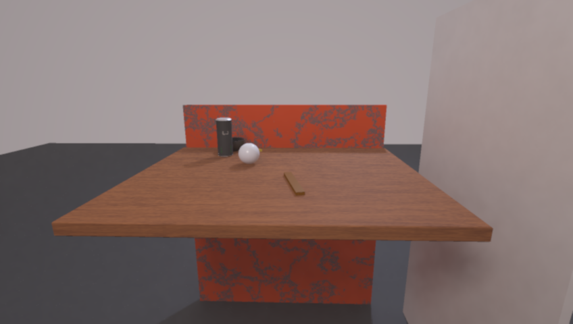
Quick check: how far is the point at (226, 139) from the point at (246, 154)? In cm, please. roughly 15.1 centimeters
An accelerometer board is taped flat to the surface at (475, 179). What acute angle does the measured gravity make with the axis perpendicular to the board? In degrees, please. roughly 90°
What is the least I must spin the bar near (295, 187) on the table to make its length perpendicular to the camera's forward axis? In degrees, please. roughly 80°
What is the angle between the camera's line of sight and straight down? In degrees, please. roughly 75°
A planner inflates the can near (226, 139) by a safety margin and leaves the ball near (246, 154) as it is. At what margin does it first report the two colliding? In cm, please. roughly 9.0 centimeters
